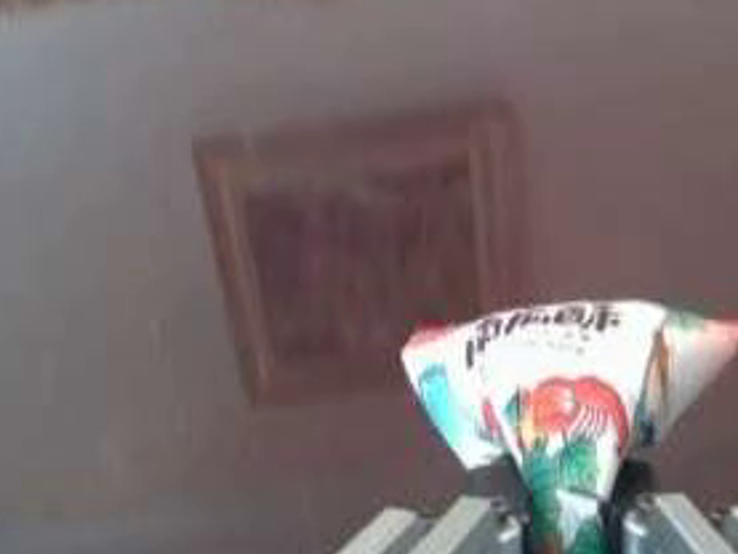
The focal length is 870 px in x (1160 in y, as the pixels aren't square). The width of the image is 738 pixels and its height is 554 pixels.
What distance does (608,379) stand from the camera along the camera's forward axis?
19.2cm

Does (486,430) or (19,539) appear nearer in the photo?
(486,430)

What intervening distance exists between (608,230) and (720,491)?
0.12 m

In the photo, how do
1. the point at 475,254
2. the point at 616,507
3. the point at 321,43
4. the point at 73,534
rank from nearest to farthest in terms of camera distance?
the point at 616,507, the point at 73,534, the point at 475,254, the point at 321,43

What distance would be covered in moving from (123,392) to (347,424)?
8.9 cm

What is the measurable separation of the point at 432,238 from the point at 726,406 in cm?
13.7

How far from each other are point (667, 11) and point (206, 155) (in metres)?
0.26

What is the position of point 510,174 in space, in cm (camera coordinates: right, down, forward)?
(6.7, -3.6, 39.7)

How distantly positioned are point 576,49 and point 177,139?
215 mm

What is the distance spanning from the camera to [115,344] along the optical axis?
1.191ft

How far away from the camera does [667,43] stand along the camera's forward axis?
45.4 centimetres

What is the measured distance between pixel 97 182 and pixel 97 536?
0.597 feet

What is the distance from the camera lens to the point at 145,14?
0.58 m

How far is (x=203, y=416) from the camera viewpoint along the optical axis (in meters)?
0.33

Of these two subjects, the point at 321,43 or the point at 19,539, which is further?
the point at 321,43

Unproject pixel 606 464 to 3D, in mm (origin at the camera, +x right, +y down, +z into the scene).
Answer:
(52, 30, 184)

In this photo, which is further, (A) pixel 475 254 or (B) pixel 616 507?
(A) pixel 475 254

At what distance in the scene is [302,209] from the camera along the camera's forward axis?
40.4 cm

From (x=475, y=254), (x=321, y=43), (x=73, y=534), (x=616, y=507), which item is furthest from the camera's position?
(x=321, y=43)

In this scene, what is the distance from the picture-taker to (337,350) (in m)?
0.34

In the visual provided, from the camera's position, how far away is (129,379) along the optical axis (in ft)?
1.15

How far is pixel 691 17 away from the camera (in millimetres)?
468

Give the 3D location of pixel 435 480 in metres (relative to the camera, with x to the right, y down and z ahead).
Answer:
(0.023, 0.049, 0.287)
